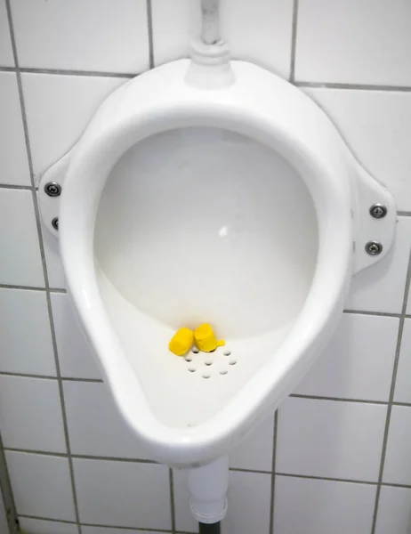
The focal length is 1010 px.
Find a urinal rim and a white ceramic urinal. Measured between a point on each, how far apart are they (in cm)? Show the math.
Urinal rim: at (89, 290), depth ≈ 105.7 cm
White ceramic urinal: at (210, 245), depth ≈ 113.3 cm
Gap in the image plane ≈ 13.6 cm
Depth gap = 113.3 − 105.7 = 7.6 cm
Straight-line distance = √(gap in the image plane² + depth gap²) = √(13.6² + 7.6²) = 15.6 cm
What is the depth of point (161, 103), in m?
1.014
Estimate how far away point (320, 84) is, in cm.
107.7
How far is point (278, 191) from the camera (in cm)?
108.6
